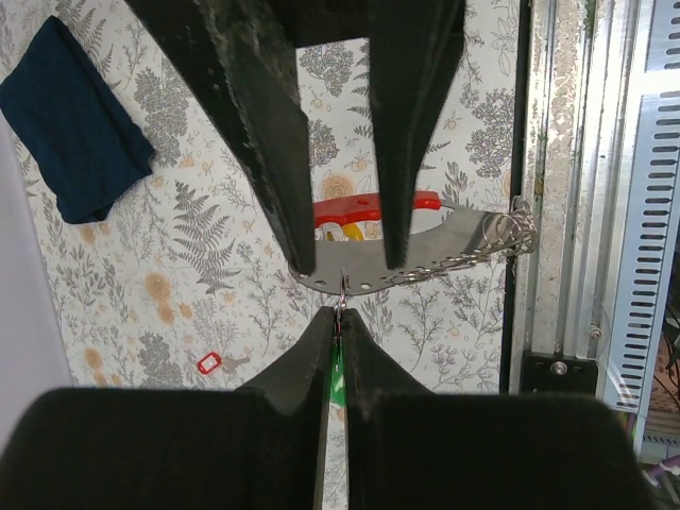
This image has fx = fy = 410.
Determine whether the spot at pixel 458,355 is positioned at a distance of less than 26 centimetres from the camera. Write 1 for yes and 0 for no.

0

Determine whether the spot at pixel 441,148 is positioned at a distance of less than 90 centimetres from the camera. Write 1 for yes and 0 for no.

1

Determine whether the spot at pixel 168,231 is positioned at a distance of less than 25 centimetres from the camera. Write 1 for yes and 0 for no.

0

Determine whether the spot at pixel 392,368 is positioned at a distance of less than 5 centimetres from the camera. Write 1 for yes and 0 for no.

0

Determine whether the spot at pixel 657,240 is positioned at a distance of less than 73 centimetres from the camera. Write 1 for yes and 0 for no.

1

